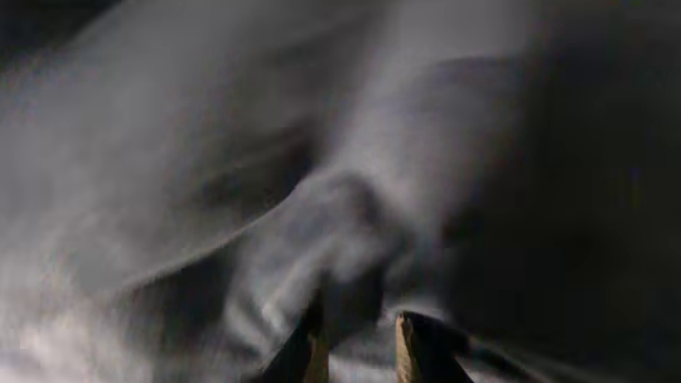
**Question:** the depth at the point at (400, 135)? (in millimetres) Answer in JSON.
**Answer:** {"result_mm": 88}

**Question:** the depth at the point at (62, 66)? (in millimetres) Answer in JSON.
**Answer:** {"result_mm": 122}

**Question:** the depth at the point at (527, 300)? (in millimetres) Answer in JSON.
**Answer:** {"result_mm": 85}

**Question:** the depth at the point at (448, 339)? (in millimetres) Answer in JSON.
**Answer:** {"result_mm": 93}

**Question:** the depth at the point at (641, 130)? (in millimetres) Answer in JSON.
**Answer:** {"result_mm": 71}

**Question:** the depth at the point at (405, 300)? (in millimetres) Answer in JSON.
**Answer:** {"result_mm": 95}

